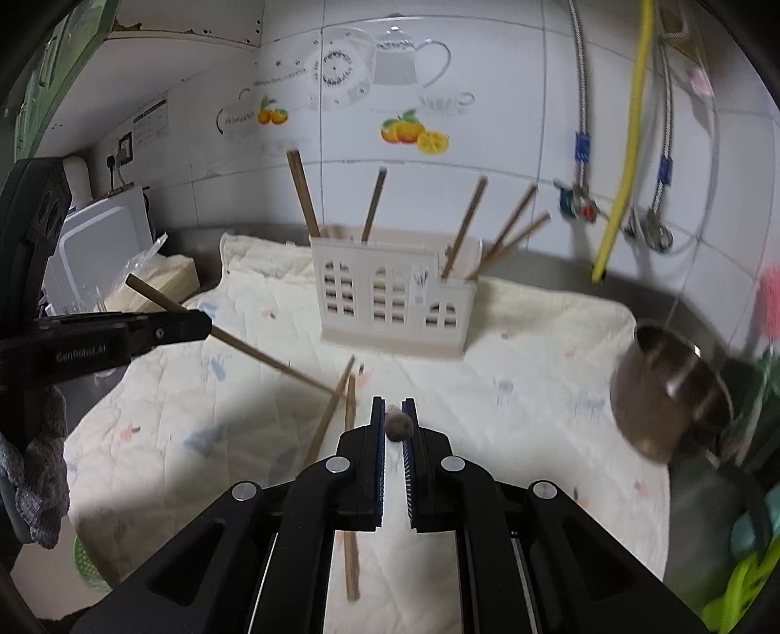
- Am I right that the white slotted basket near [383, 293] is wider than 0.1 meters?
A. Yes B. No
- A.
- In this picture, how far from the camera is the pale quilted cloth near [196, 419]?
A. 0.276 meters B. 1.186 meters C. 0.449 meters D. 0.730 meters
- A.
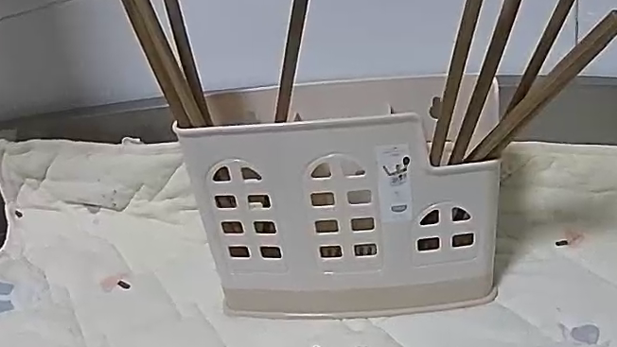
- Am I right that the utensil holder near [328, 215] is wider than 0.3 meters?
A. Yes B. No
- B.
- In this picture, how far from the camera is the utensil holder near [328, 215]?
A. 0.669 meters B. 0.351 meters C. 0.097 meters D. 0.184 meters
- B.
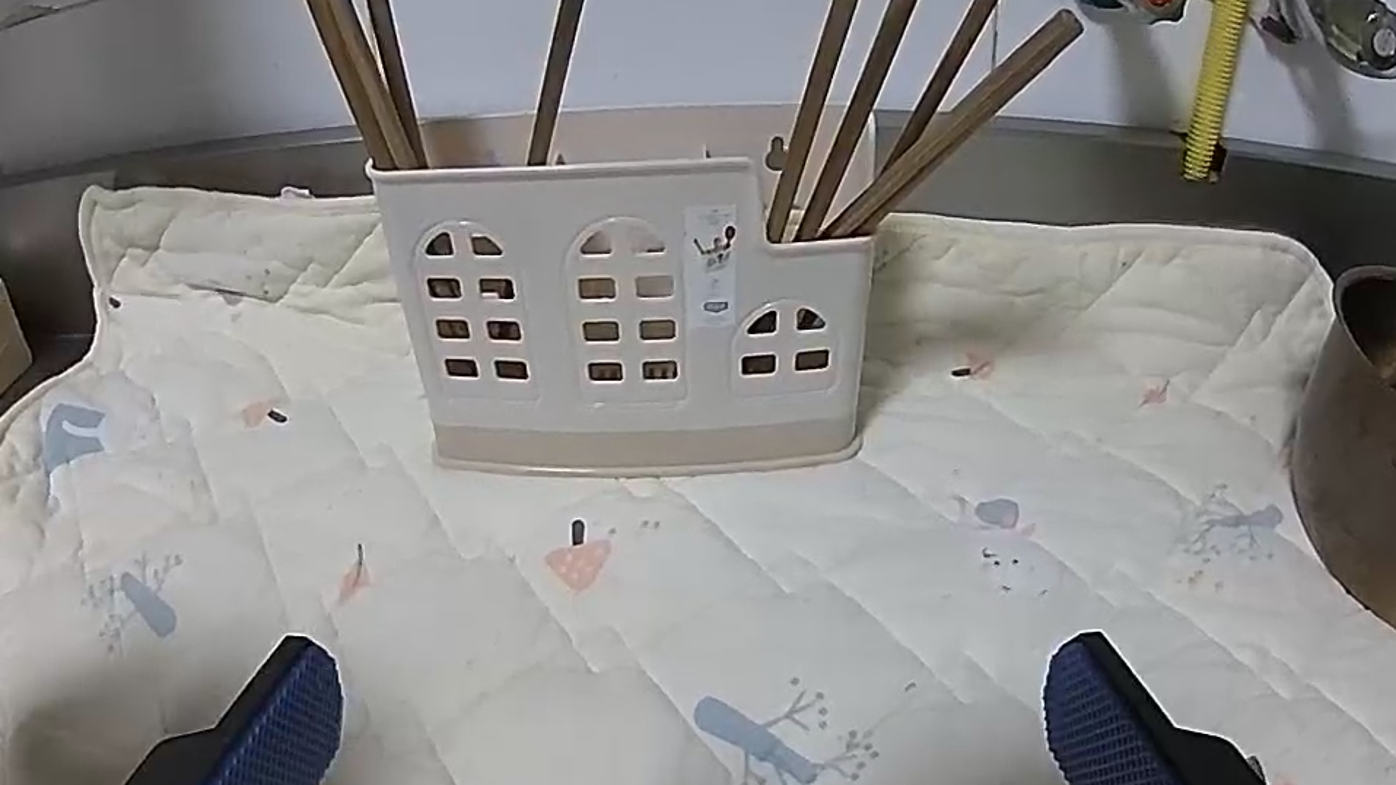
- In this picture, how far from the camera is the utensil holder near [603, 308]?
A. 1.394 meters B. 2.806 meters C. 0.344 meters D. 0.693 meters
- C.
